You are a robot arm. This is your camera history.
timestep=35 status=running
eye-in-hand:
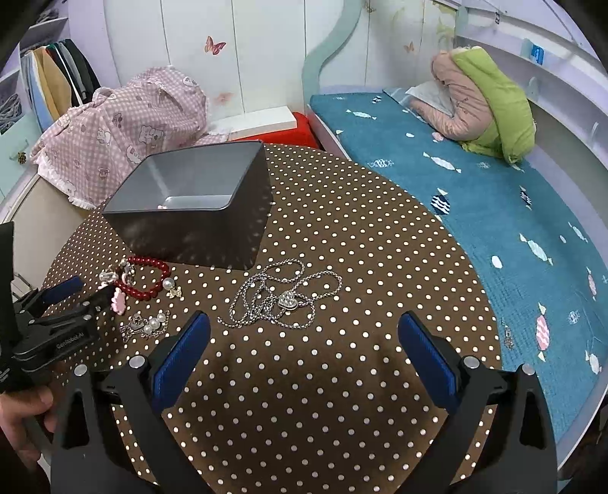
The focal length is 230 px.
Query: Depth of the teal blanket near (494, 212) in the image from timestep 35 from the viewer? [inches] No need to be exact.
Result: 23
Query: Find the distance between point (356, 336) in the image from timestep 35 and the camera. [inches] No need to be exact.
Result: 6
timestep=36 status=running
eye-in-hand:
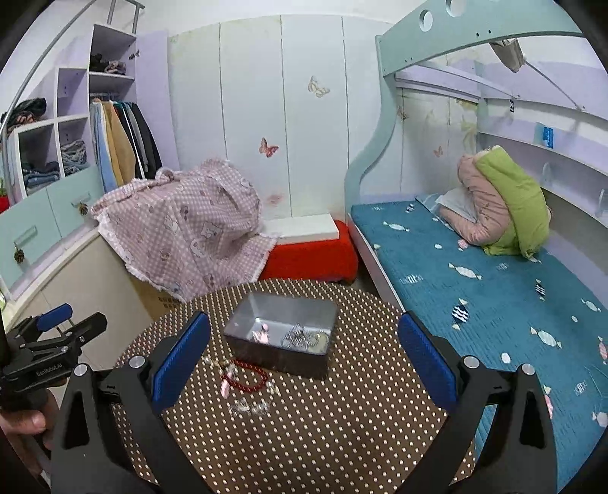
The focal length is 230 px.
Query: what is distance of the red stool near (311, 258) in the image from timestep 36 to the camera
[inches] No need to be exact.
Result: 54
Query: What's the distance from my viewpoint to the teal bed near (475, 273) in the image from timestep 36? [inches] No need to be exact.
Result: 33
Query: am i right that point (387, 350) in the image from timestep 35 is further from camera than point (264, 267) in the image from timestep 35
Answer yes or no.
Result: No
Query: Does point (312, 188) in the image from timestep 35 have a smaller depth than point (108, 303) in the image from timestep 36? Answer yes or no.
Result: Yes
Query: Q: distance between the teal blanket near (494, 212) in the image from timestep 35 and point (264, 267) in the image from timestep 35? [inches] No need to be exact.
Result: 32
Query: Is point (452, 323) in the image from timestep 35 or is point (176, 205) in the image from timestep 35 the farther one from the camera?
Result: point (176, 205) in the image from timestep 35
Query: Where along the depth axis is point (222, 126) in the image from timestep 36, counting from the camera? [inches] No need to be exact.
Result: 51
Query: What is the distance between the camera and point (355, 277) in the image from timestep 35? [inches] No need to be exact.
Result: 7
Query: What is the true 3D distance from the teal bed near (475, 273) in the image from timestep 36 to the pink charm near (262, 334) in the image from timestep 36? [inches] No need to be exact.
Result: 38
